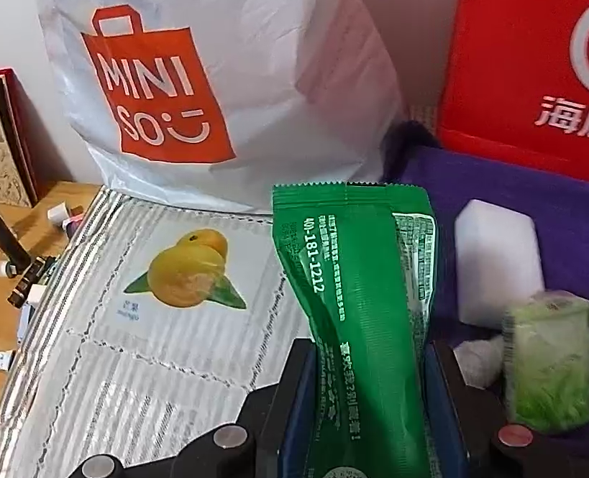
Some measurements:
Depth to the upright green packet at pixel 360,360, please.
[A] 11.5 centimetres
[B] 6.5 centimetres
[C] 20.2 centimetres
A
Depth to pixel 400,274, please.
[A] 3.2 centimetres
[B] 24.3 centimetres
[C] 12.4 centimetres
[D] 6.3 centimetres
C
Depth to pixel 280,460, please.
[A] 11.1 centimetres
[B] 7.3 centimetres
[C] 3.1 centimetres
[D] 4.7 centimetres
B
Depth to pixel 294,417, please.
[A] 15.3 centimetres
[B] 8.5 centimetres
B
